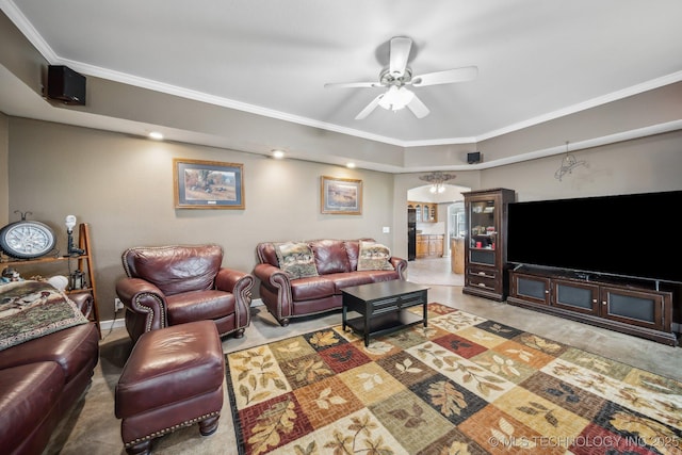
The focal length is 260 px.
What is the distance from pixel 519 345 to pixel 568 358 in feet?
1.22

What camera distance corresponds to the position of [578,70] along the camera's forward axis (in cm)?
254

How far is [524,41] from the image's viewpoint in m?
2.12

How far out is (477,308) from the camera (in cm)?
379

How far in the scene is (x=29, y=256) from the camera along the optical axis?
7.74ft

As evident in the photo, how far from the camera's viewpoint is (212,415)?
5.09 ft

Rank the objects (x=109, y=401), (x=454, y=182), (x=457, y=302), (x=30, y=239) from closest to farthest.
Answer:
1. (x=109, y=401)
2. (x=30, y=239)
3. (x=457, y=302)
4. (x=454, y=182)

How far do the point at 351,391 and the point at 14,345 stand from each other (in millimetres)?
2130

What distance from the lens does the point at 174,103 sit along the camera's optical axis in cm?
288

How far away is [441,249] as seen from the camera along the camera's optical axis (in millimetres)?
10125

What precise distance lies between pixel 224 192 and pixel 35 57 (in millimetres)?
1968

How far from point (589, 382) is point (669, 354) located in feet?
4.04

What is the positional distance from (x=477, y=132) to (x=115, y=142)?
499 centimetres

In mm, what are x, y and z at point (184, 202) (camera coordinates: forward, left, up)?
(3404, 2030, 319)

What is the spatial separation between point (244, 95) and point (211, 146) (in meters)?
0.93

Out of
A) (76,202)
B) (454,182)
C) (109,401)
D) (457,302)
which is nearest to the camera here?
(109,401)

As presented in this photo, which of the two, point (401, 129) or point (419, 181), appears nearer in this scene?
point (401, 129)

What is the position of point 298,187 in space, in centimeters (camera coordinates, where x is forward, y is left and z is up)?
(430, 69, 67)

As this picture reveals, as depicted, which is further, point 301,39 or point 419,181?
point 419,181

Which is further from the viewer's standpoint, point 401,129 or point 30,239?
point 401,129

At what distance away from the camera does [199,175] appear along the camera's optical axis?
349 cm

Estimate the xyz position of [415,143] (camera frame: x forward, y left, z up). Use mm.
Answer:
(4730, -1338, 1521)

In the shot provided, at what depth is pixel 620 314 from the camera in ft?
9.70
